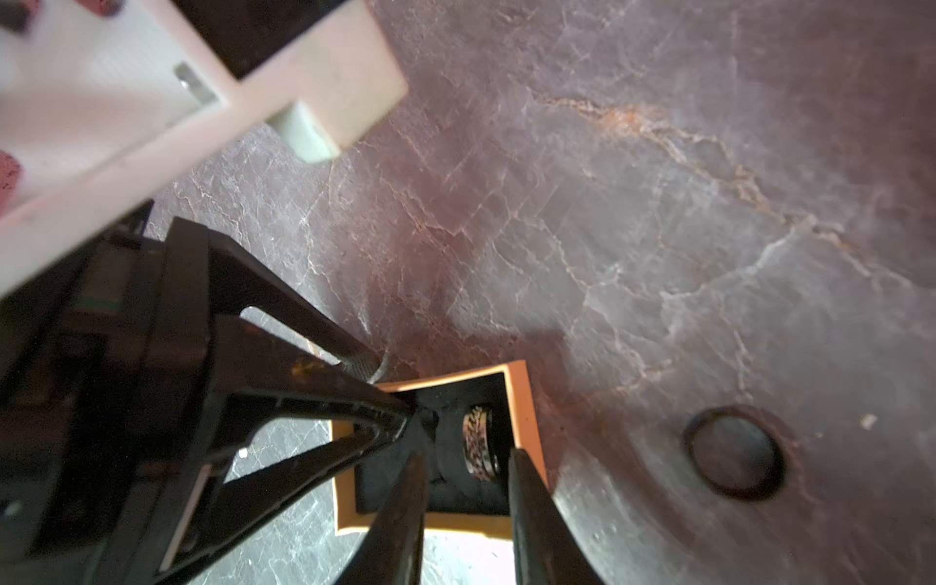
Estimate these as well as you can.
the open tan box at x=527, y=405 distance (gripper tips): 1.2 inches.
